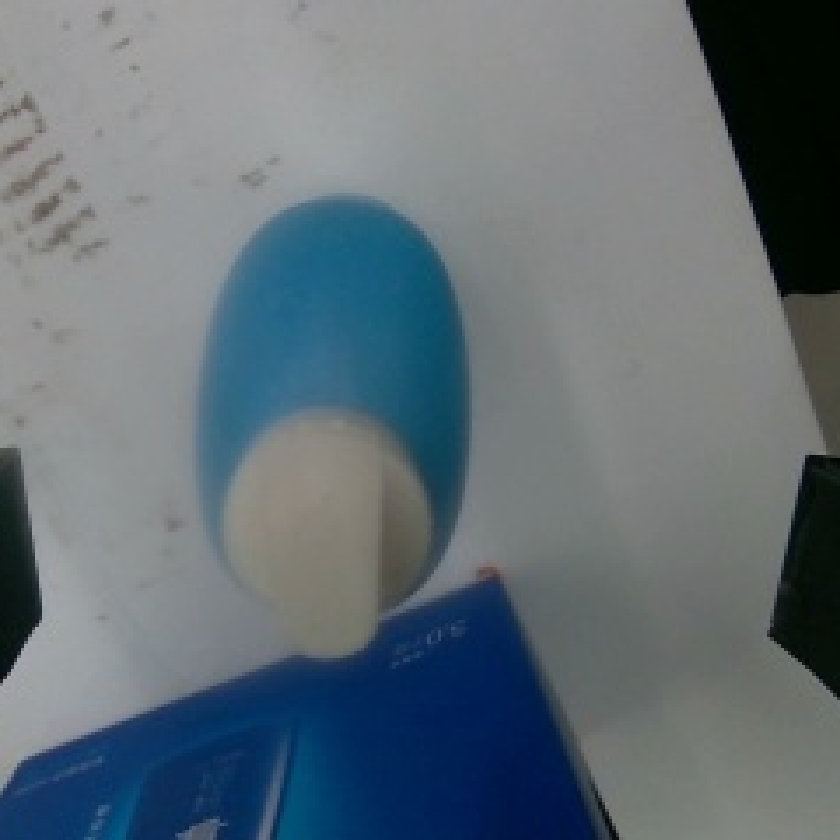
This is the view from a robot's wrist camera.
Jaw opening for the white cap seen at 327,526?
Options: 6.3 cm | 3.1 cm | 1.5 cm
3.1 cm
